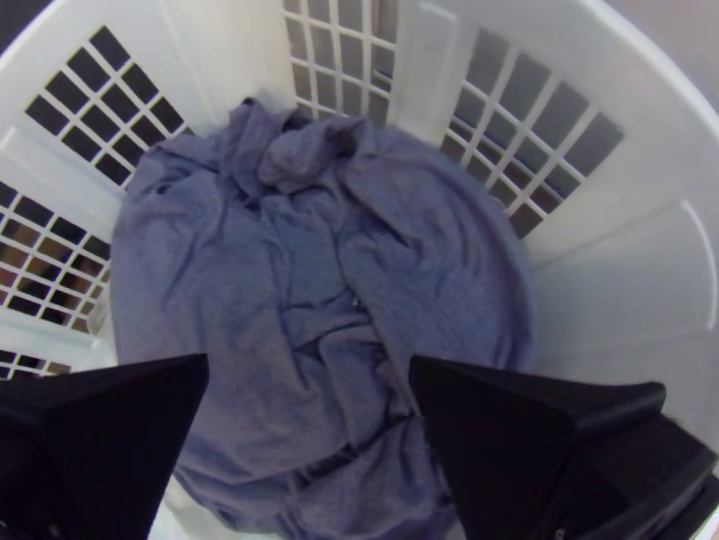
Input: The point at [559, 265]: less than 9.1 cm from camera?
Output: nope
Input: How far is the point at [473, 84] to the point at [112, 66] in cm? A rough figure will do. Just the number.
Output: 23
Input: Relative to the camera, is the point at [393, 219] farther off than the point at [162, 410]?
Output: yep
